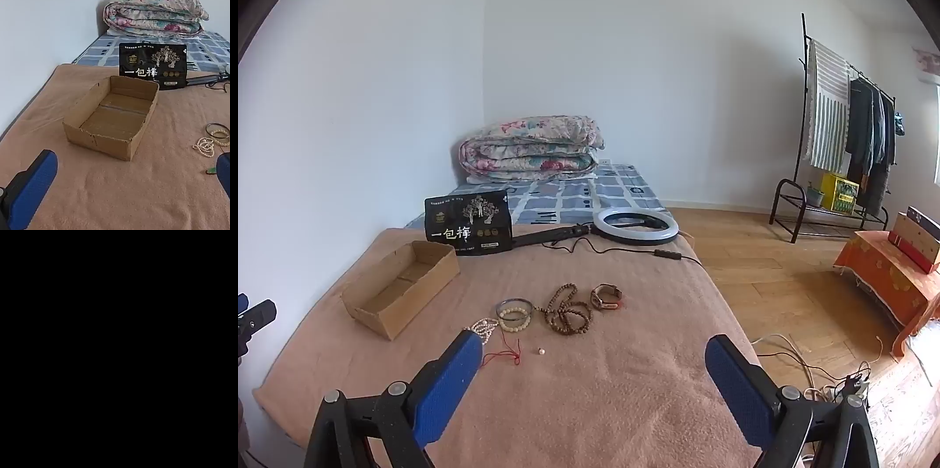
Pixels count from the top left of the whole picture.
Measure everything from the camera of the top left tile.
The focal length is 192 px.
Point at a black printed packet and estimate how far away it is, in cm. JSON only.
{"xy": [153, 64], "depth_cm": 63.0}
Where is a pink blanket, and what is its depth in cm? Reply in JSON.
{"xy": [150, 197], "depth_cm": 31.4}
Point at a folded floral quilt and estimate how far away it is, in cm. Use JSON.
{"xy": [155, 15], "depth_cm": 123.1}
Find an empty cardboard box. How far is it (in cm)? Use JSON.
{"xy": [111, 116], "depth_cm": 51.0}
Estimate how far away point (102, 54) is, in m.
0.98
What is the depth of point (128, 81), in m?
0.58
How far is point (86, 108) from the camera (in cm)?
49.6
